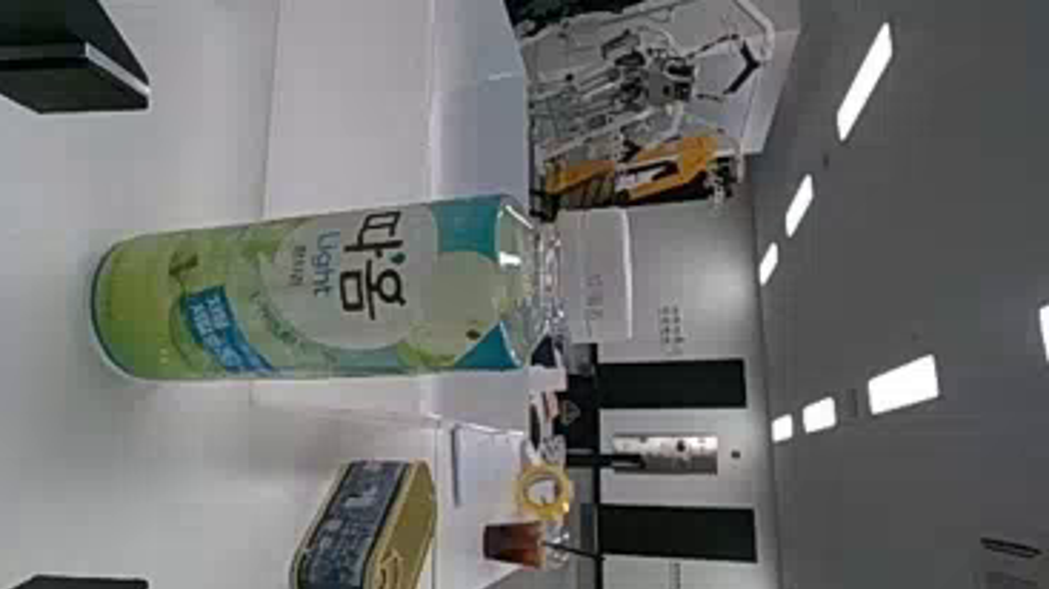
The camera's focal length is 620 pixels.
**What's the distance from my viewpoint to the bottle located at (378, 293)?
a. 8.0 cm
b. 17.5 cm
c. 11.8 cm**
b.

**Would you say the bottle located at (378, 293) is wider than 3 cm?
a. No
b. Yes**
b.

